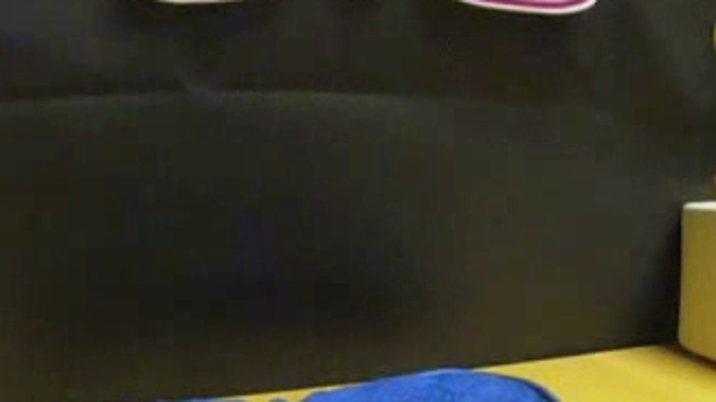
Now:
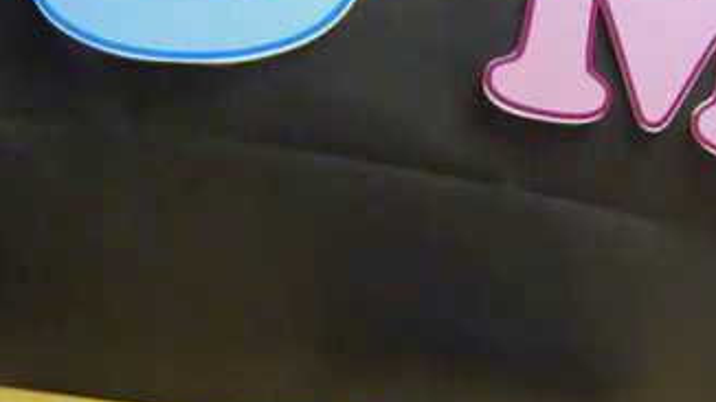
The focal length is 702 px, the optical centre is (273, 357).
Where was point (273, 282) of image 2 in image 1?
out of view
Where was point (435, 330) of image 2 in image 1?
[149, 282]
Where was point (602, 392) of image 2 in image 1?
[388, 318]
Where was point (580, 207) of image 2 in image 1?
[297, 97]
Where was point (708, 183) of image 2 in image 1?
[466, 41]
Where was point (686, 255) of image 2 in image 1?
[455, 133]
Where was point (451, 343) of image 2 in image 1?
[173, 294]
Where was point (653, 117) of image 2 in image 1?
out of view
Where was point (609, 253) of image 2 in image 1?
[347, 148]
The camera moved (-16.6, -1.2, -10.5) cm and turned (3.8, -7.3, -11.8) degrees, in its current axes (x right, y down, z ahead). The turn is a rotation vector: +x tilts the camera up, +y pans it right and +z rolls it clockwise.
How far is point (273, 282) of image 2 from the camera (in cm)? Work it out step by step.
Same point in image 1: out of view, so can't triangulate
Estimated depth ≈ 62.4 cm
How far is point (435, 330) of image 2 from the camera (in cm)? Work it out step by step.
Same point in image 1: (149, 282)
Lens distortion: too large to triangulate
Estimated depth ≈ 63.8 cm
